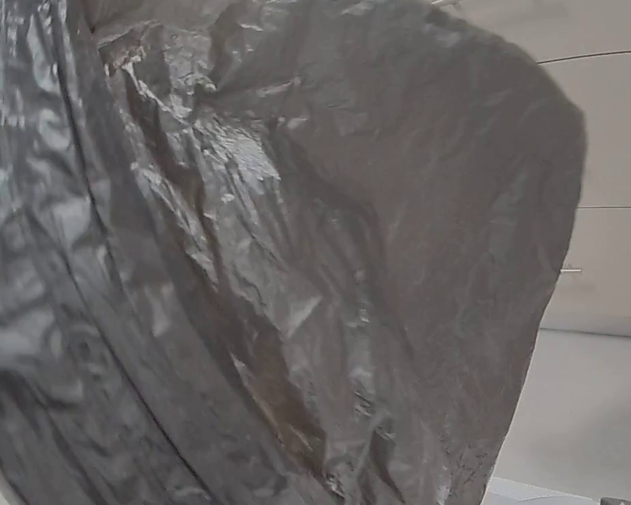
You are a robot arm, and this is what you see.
point <564, 337> further than 100 centimeters from cam
True or false?
false
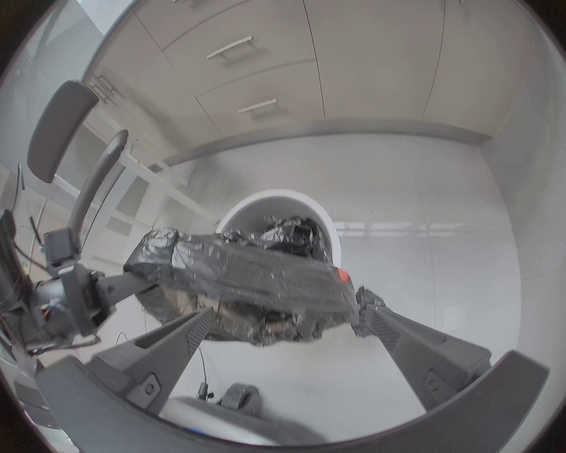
point <386, 280> further than 51 centimeters from cam
True or false?
false
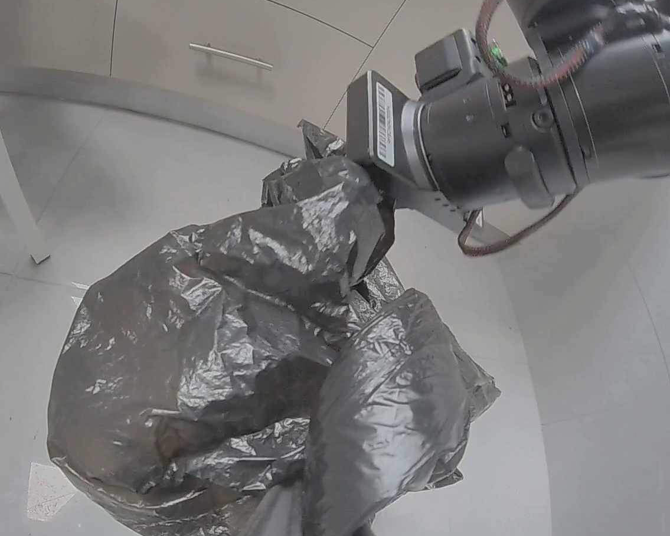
point <50, 480> further than 15 centimeters from cam
True or false?
true
